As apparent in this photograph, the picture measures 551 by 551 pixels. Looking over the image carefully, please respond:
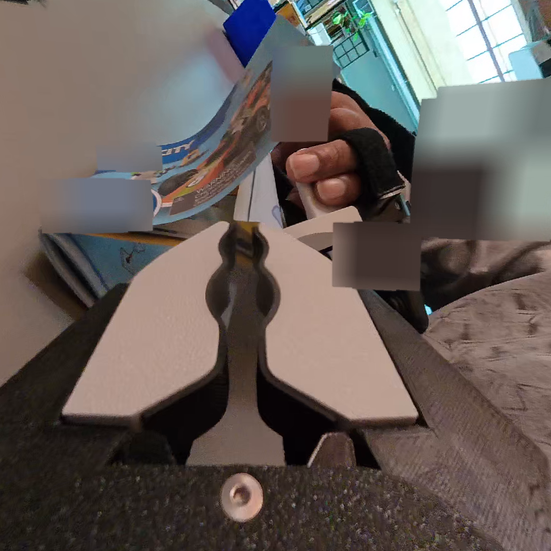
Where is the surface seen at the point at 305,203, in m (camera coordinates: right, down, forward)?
(0.015, -0.040, 0.191)

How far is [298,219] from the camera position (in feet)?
0.793

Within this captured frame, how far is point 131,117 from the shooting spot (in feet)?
0.855

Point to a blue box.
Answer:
(250, 25)

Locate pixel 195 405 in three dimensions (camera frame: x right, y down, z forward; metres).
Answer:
(-0.016, 0.024, 0.069)

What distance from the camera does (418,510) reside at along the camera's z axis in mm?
53

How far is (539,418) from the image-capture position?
26.6 cm

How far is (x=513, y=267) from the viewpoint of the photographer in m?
0.409

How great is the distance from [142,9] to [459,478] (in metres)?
0.483

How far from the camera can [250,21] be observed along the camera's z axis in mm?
697

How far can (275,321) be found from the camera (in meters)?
0.085

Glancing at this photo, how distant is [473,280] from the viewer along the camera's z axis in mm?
427
